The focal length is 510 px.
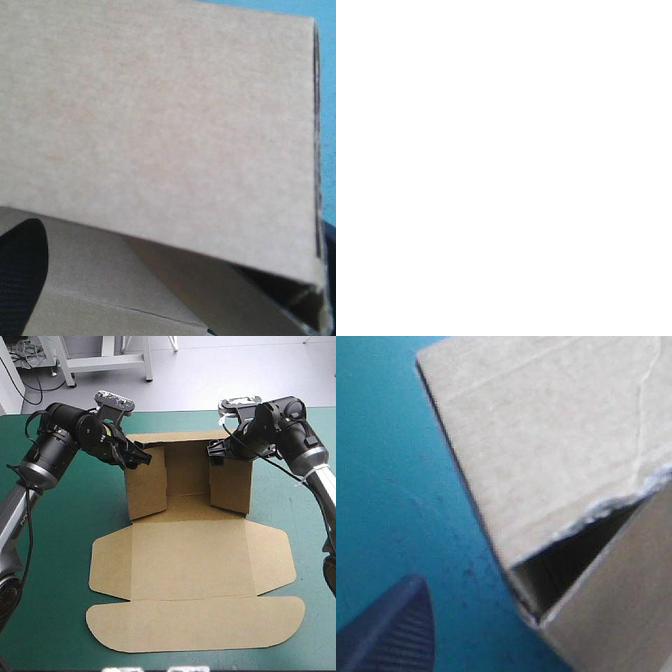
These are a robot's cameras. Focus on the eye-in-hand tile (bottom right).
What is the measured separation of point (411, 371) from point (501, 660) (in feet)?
0.671

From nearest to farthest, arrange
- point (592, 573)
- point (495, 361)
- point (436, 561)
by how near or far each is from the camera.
point (592, 573) → point (495, 361) → point (436, 561)

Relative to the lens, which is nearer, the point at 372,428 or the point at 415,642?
the point at 415,642

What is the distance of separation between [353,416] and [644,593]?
0.253 meters

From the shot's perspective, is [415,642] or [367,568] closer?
[415,642]

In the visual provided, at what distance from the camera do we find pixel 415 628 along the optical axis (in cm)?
11.0

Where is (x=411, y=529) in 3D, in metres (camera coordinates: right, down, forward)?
(-0.061, 0.017, 0.348)

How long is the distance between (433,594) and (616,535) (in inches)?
8.63

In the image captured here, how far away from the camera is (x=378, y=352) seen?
369 millimetres

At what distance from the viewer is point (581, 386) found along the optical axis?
14.2 cm

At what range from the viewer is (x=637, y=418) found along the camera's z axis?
129mm

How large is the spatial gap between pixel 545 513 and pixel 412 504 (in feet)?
0.782

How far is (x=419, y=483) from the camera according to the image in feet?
1.153

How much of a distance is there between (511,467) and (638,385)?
0.042 m

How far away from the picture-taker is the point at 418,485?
1.152ft

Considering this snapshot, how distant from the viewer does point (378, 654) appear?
9.3 cm

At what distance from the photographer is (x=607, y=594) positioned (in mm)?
155

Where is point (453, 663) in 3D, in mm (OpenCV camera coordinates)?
(-31, 99, 332)

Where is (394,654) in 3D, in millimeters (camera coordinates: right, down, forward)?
(-20, 28, 100)

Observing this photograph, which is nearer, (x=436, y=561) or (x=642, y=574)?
(x=642, y=574)

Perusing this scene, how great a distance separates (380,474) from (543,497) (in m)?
0.250

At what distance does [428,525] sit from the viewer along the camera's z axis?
13.64 inches

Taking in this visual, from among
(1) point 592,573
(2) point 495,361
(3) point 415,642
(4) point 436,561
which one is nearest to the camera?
(3) point 415,642
